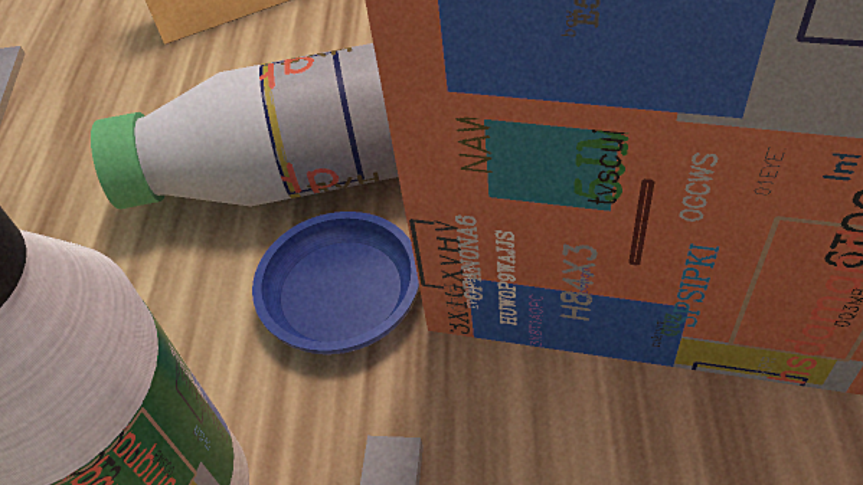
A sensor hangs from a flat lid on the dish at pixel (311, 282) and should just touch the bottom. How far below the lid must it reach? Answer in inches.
0.3
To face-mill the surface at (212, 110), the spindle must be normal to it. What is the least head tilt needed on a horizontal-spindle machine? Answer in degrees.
64
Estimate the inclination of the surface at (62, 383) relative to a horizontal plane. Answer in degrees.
62
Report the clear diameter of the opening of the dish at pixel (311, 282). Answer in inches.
1.8
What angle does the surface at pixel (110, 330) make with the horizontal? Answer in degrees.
62
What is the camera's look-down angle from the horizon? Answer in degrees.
52
